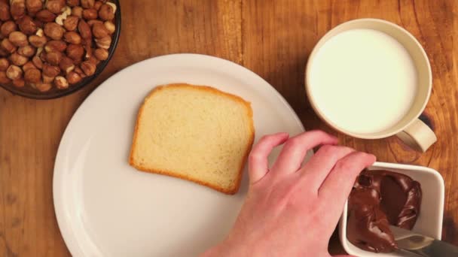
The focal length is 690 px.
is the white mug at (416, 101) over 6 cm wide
Yes
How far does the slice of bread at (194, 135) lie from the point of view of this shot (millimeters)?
566 mm from the camera.
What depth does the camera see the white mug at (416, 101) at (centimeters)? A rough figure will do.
Approximately 54 cm.
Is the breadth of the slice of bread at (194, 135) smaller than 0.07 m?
No
